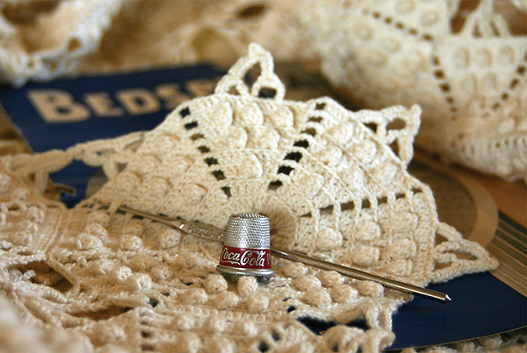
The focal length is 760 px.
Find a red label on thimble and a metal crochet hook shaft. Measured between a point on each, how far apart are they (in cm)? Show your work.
Red label on thimble: at (245, 257), depth ≈ 26.1 cm
Metal crochet hook shaft: at (289, 256), depth ≈ 27.6 cm
Difference across the image ≈ 1.6 cm
Depth difference = 27.6 - 26.1 = 1.5 cm
Distance = sqrt(difference across the image^2 + depth difference^2) = sqrt(1.6^2 + 1.5^2) = 2.2 cm
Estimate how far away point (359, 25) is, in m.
0.39
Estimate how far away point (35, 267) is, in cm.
27.3
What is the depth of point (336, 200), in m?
0.29
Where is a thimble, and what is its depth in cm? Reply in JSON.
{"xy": [246, 247], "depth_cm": 26.0}
